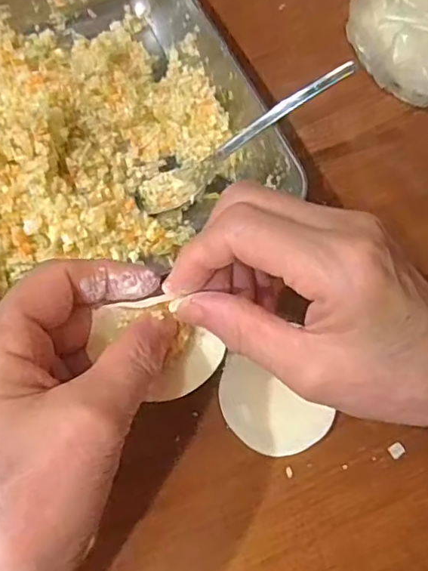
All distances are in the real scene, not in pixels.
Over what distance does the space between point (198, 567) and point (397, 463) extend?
10.8cm

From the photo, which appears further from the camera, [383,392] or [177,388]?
[177,388]

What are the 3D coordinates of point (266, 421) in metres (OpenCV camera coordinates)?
(0.026, 0.069, 0.274)

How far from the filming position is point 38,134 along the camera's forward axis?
0.31 metres

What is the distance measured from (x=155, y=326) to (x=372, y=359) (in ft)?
0.28

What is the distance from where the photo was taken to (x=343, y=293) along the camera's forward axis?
0.18 meters

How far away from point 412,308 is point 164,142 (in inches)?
8.54

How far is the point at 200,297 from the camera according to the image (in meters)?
0.22

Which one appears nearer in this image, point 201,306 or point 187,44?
point 201,306

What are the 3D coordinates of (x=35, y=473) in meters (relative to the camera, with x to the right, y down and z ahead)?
(-0.054, 0.057, 0.167)

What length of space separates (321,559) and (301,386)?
0.347 ft

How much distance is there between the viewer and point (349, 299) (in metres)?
0.18

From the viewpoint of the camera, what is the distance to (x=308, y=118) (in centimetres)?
41.5

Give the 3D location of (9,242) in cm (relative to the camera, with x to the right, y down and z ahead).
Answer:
(-12.0, -2.5, 32.0)

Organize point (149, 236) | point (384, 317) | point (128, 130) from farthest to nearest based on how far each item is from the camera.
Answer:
point (128, 130) > point (149, 236) > point (384, 317)

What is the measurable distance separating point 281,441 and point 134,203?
16.2 centimetres

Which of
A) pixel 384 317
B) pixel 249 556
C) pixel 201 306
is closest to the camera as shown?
pixel 384 317

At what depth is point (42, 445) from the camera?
17.1 cm

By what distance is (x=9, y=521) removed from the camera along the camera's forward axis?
162mm

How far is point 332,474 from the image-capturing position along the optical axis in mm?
267

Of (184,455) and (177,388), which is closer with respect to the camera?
(177,388)

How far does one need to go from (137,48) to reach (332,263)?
0.895ft

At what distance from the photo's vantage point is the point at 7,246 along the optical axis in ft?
1.05
